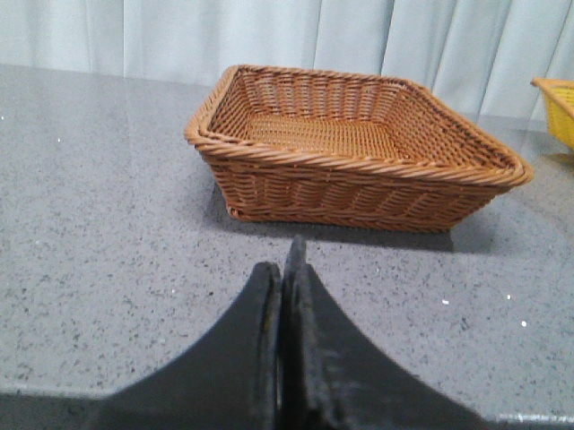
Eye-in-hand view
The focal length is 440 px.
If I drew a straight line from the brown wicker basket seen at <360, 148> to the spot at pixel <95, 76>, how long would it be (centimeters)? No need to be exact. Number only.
48
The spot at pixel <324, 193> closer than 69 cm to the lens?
Yes
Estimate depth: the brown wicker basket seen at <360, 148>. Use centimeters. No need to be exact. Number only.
49
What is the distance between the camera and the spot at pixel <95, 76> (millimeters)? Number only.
724
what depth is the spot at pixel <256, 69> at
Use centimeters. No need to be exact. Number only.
57
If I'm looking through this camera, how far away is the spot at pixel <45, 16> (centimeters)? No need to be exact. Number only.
70
